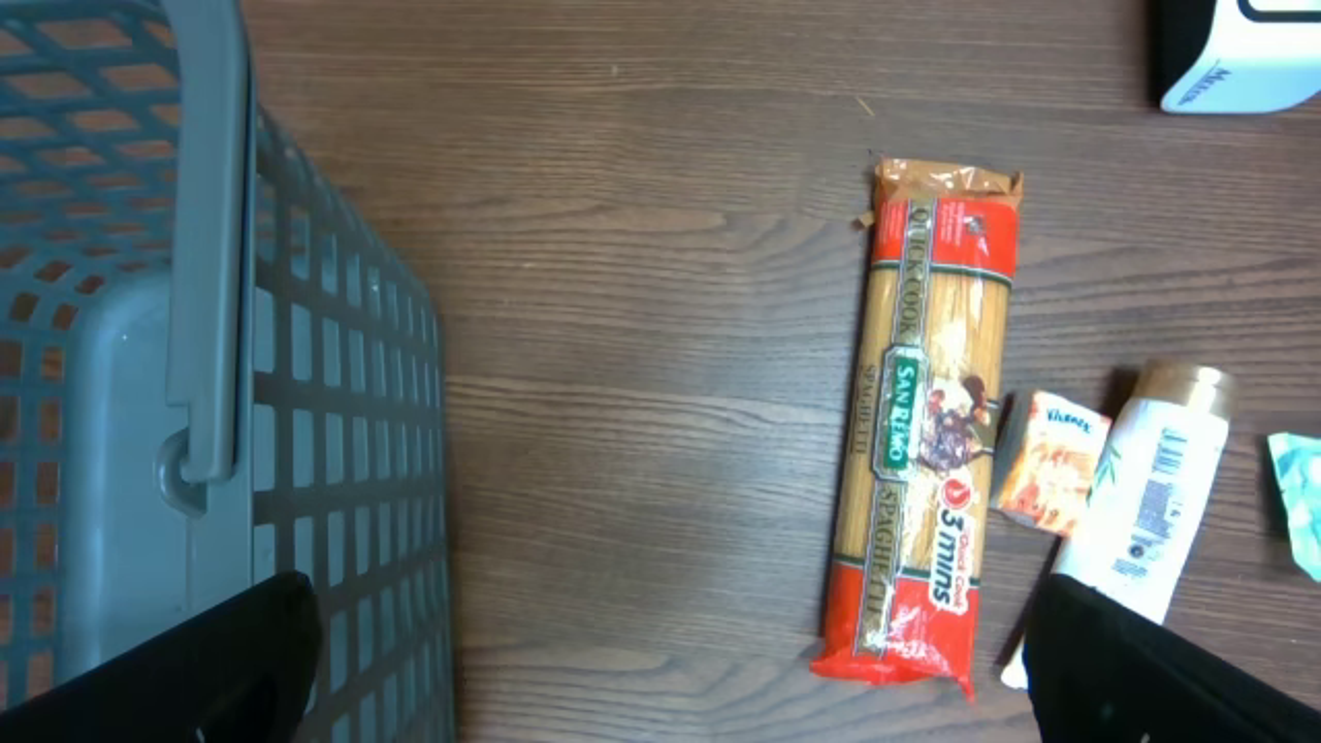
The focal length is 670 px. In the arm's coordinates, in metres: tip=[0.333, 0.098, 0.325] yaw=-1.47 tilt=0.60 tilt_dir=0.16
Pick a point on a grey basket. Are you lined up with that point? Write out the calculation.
Grey basket: pixel (221, 409)
Spot straight below the gripper: (678, 500)
Gap right in the picture ≈ -0.105 m
Gap up in the picture ≈ 0.032 m
Picture right, in the arm's axes = (cos(yaw), sin(yaw)) = (cos(-1.47), sin(-1.47)) = (0.101, -0.995)
Picture up, in the arm's axes = (-sin(yaw), cos(yaw)) = (0.995, 0.101)
Move = gap right * picture right + gap up * picture up = -0.105 * (0.101, -0.995) + 0.032 * (0.995, 0.101) = (0.021, 0.108) m
Goal = tip + move = (0.333, 0.098) + (0.021, 0.108) = (0.354, 0.206) m
Distance to move = sqrt(0.021^2 + 0.108^2) = 0.110 m
Lined up (within 0.02 m)? 0.110 >= 0.02, so no
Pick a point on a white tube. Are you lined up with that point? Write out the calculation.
White tube: pixel (1125, 550)
Spot straight below the gripper: (678, 500)
Gap right in the picture ≈ 0.254 m
Gap up in the picture ≈ -0.023 m
Picture right, in the arm's axes = (cos(yaw), sin(yaw)) = (cos(-1.47), sin(-1.47)) = (0.101, -0.995)
Picture up, in the arm's axes = (-sin(yaw), cos(yaw)) = (0.995, 0.101)
Move = gap right * picture right + gap up * picture up = 0.254 * (0.101, -0.995) + (-0.023) * (0.995, 0.101) = (0.003, -0.255) m
Goal = tip + move = (0.333, 0.098) + (0.003, -0.255) = (0.336, -0.157) m
Distance to move = sqrt(0.003^2 + (-0.255)^2) = 0.255 m
Lined up (within 0.02 m)? 0.255 >= 0.02, so no
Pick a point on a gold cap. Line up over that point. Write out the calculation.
Gold cap: pixel (1189, 384)
Spot straight below the gripper: (678, 500)
Gap right in the picture ≈ 0.286 m
Gap up in the picture ≈ 0.070 m
Picture right, in the arm's axes = (cos(yaw), sin(yaw)) = (cos(-1.47), sin(-1.47)) = (0.101, -0.995)
Picture up, in the arm's axes = (-sin(yaw), cos(yaw)) = (0.995, 0.101)
Move = gap right * picture right + gap up * picture up = 0.286 * (0.101, -0.995) + 0.070 * (0.995, 0.101) = (0.099, -0.277) m
Goal = tip + move = (0.333, 0.098) + (0.099, -0.277) = (0.432, -0.179) m
Distance to move = sqrt(0.099^2 + (-0.277)^2) = 0.294 m
Lined up before moving (within 0.02 m)? 0.294 >= 0.02, so no
